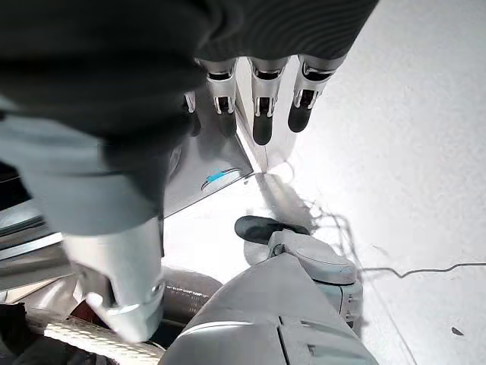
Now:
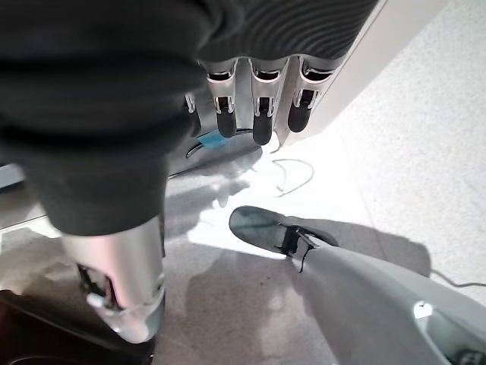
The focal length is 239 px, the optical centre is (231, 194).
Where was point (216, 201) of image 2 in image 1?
[224, 214]
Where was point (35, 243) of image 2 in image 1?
hidden
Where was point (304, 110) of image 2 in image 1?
on the gripper
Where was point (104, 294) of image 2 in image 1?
on the gripper
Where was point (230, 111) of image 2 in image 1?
on the gripper
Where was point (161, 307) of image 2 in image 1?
on the gripper
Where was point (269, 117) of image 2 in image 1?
on the gripper
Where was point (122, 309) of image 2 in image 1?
on the gripper
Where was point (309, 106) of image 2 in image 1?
on the gripper
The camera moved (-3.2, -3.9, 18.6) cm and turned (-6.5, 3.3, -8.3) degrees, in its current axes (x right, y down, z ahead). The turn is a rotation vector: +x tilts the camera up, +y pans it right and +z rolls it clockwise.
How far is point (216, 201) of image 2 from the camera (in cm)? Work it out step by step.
Same point in image 1: (224, 214)
Lens distortion: small
Without the rotation = (224, 214) rotated by (6.5, -3.3, 8.3) degrees = (209, 185)
Shift in y = 185 - 201 = -16 px
Pixels from centre = 185 - 194 = -9 px
Depth = (focal length * move down - pixels from centre * move ahead) / shift = (239 * (-3.9) - (-9) * 18.6) / (-16) = (-932.1 - (-167.4)) / (-16) = -764.7 / (-16) = 47.8 cm
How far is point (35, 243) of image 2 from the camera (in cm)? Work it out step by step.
Same point in image 1: hidden, so can't triangulate
Depth: about 46.6 cm
